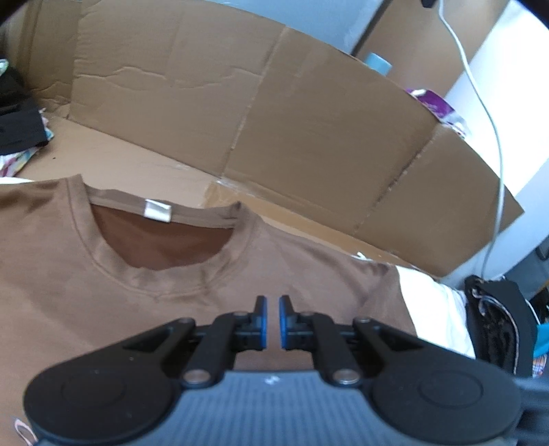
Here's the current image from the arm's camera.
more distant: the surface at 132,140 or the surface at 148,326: The surface at 132,140
